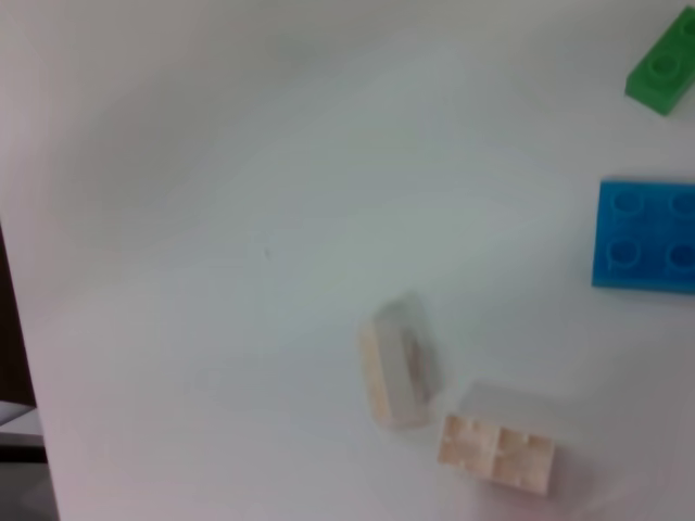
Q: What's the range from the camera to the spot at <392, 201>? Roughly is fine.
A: I'd say 23 cm.
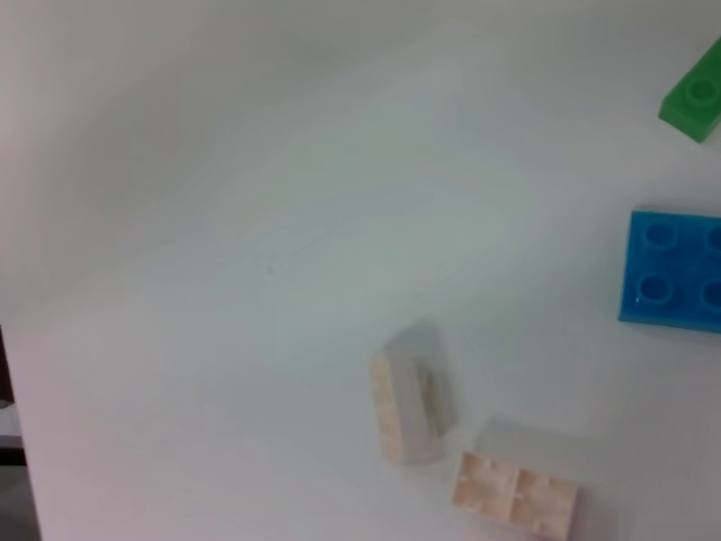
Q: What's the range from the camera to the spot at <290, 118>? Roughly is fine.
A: I'd say 25 cm.
